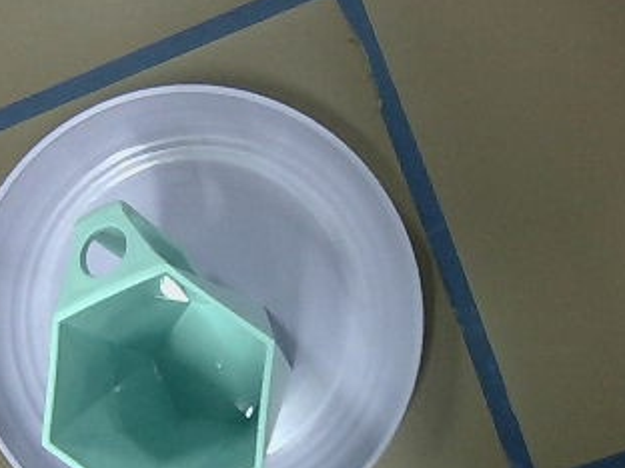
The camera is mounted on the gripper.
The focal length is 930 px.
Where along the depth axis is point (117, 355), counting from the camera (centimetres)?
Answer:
approx. 36.9 centimetres
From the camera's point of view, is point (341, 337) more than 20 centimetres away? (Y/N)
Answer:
Y
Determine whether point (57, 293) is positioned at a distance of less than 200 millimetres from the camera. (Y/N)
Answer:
N
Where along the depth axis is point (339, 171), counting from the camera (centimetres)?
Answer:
approx. 39.4 centimetres
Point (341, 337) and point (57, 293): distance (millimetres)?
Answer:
approx. 130 millimetres
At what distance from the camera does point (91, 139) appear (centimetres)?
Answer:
approx. 40.5 centimetres
